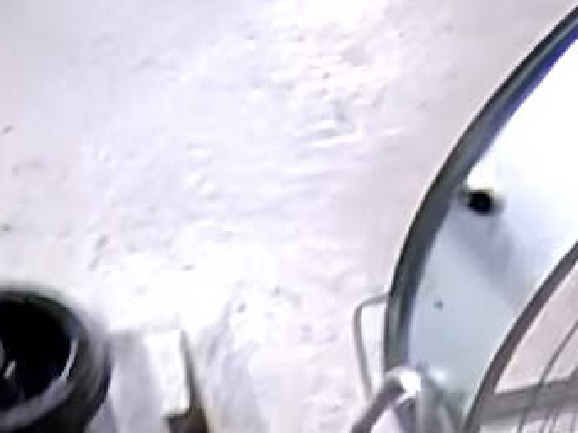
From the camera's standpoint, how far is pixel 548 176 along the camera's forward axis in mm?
900

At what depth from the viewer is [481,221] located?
2.966ft

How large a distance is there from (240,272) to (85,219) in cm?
30.1

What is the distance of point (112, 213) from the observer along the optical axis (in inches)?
81.02

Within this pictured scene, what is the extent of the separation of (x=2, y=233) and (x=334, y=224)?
2.002 feet

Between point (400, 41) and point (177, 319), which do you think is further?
point (400, 41)

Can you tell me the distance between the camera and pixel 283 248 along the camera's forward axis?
6.771 ft

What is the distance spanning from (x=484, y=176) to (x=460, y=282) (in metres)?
0.094

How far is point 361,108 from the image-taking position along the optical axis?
7.607 ft

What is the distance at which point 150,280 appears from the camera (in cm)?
202.2

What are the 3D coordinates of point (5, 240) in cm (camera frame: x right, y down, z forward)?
(-51.4, 4.1, 200.1)

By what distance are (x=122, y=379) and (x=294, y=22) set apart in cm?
186.4

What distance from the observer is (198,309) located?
2.054 m

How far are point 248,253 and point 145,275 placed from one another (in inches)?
7.59

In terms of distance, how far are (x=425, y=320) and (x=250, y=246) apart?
3.603 feet

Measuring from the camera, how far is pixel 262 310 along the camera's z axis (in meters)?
1.903

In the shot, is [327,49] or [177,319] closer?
[177,319]

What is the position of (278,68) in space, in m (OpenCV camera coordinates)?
(-0.024, -0.315, 2.436)

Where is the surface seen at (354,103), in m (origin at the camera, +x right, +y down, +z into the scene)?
(0.130, -0.228, 2.339)

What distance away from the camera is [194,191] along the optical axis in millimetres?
2103
